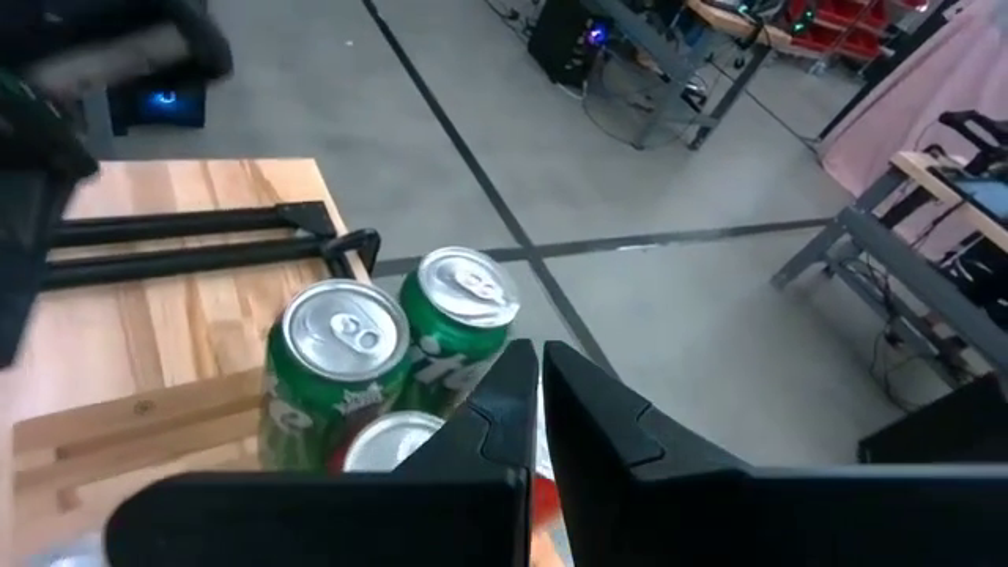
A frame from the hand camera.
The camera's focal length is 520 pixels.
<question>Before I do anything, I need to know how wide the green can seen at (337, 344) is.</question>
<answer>0.060 m</answer>
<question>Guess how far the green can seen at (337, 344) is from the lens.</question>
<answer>0.219 m</answer>
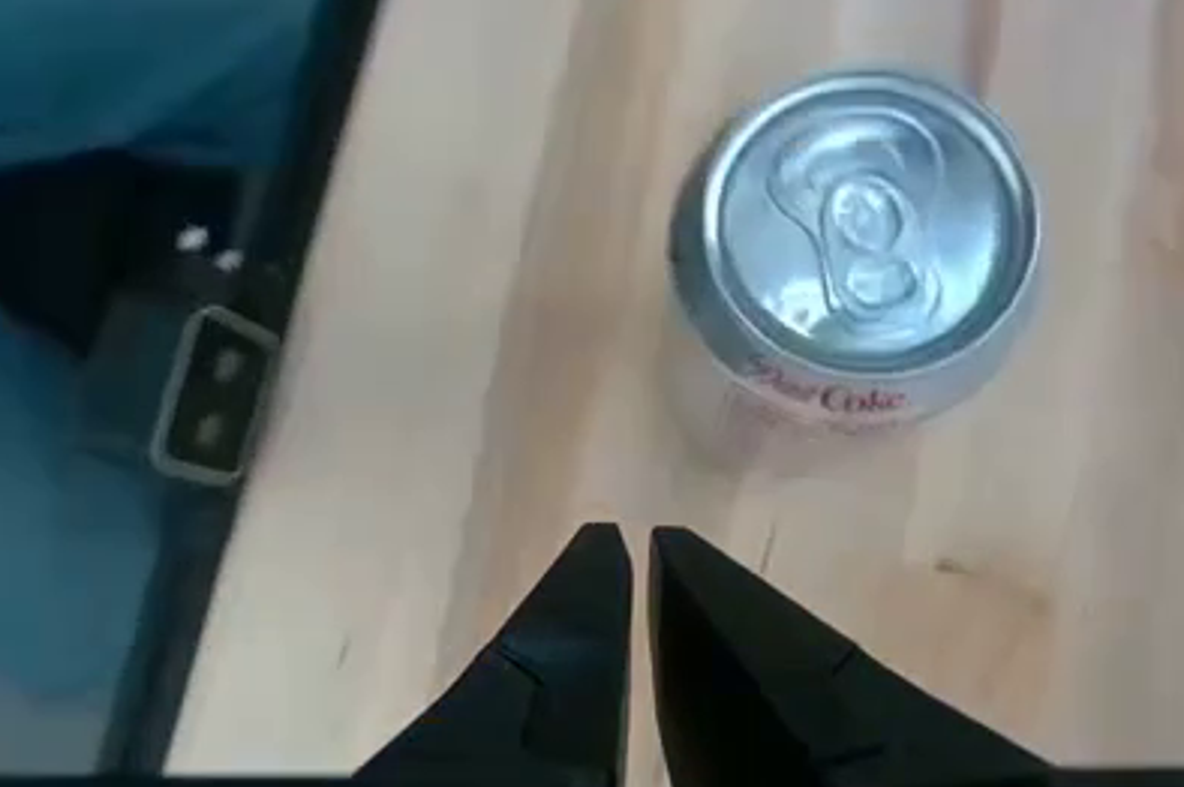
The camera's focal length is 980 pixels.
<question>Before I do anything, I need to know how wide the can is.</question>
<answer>0.059 m</answer>
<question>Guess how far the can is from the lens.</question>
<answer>0.159 m</answer>
